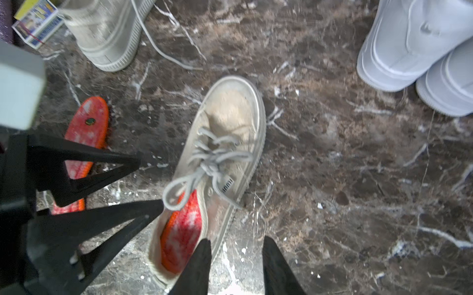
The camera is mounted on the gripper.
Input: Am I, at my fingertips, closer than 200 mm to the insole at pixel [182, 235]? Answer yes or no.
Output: Yes.
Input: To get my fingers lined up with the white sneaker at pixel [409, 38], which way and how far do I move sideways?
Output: About 18.1 cm right, I think.
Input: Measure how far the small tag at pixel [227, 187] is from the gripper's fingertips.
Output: I'd put it at 9.0 cm.
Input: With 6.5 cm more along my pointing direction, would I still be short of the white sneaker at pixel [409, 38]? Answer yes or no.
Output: Yes.
